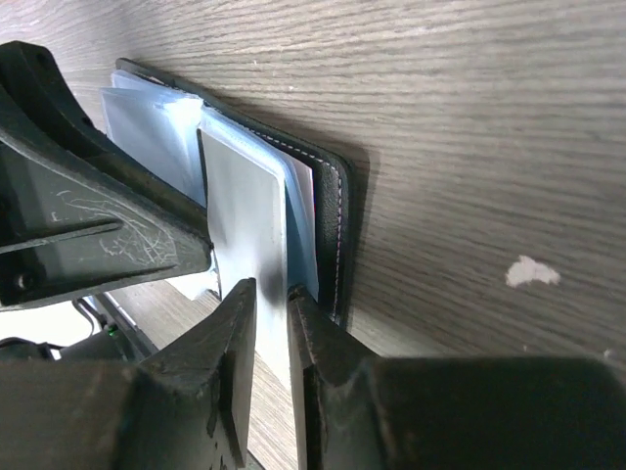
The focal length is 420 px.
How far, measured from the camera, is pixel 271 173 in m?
0.128

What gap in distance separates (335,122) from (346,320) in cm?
6.4

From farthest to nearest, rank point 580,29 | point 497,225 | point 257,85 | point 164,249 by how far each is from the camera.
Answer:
point 164,249
point 257,85
point 497,225
point 580,29

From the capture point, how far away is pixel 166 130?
0.170 meters

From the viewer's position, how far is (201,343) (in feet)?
0.286

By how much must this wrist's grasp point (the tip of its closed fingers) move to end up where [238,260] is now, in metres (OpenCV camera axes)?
(-0.015, -0.010, 0.018)

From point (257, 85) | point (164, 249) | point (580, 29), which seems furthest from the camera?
point (164, 249)

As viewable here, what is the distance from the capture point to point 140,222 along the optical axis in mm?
153

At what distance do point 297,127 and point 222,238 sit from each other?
0.211ft

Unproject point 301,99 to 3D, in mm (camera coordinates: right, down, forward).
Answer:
(-3, -39, 122)

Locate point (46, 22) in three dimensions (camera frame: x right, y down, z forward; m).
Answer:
(-0.189, -0.152, 0.285)

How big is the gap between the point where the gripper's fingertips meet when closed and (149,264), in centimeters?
5.0

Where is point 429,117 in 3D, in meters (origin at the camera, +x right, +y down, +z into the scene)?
(0.025, -0.025, 0.095)

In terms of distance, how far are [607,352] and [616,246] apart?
22mm

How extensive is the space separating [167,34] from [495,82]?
13.5cm

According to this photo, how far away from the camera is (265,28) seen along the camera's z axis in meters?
0.123

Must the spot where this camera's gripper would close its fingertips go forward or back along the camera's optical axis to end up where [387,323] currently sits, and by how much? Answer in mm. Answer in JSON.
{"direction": "back", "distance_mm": 21}

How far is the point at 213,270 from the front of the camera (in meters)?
0.189

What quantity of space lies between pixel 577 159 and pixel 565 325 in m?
0.034

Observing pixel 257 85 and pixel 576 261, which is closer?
pixel 576 261

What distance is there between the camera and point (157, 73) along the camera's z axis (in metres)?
0.181

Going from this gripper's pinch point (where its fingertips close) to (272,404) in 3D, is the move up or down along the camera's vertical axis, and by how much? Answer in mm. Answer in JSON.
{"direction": "down", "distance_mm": 67}

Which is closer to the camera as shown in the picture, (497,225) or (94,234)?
(497,225)

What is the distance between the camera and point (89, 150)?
16.6cm

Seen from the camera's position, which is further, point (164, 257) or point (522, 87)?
point (164, 257)

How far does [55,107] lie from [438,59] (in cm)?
15.2

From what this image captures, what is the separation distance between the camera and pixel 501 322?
9.9 centimetres
